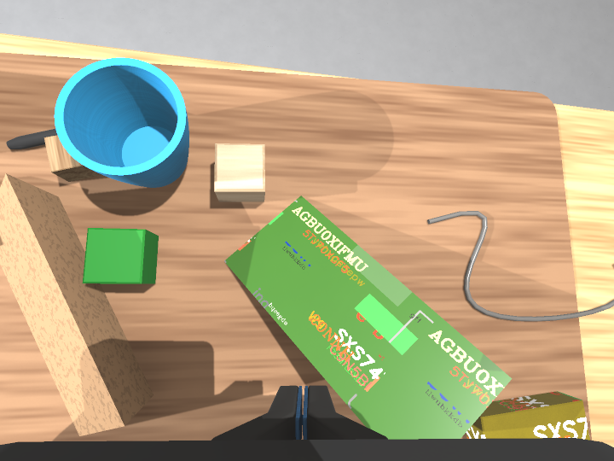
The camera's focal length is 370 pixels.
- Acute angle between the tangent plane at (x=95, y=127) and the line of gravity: 9 deg
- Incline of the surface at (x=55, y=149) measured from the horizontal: 0 deg
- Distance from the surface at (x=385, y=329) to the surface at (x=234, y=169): 12.8 centimeters
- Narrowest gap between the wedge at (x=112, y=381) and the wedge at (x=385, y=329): 7.4 centimeters
